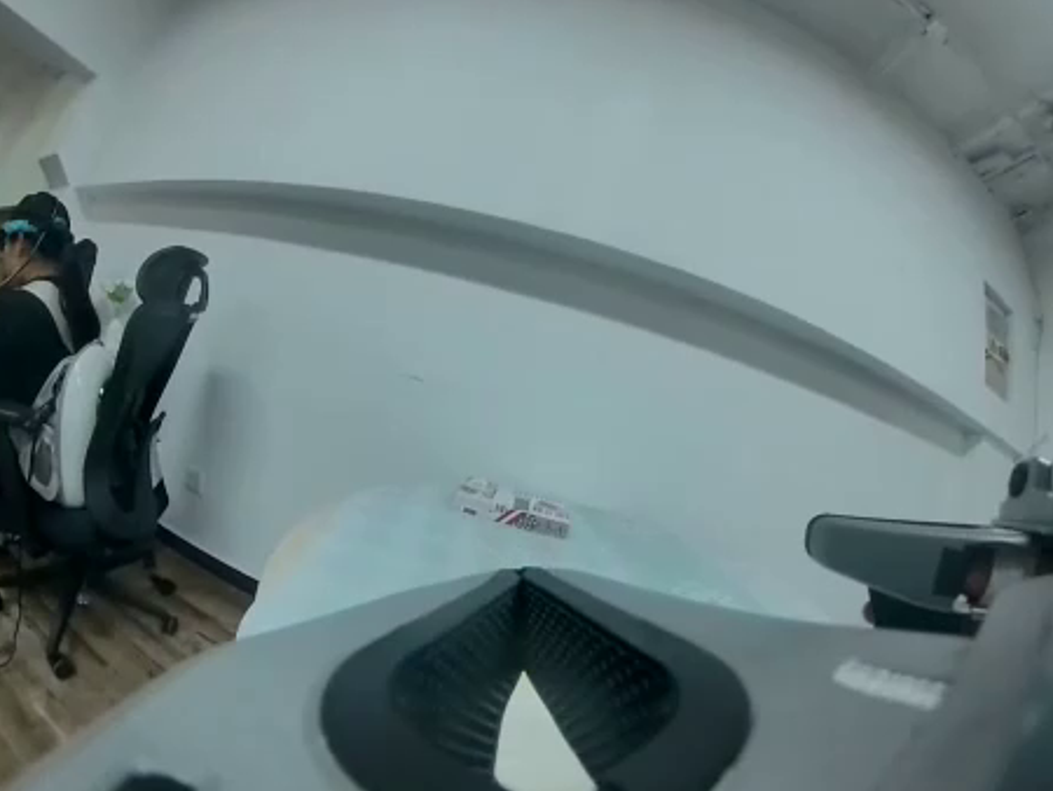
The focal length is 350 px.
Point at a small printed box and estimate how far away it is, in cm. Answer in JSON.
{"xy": [485, 501], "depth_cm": 74.4}
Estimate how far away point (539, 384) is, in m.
1.063
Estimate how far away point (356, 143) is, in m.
0.923
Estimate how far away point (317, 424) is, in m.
1.089
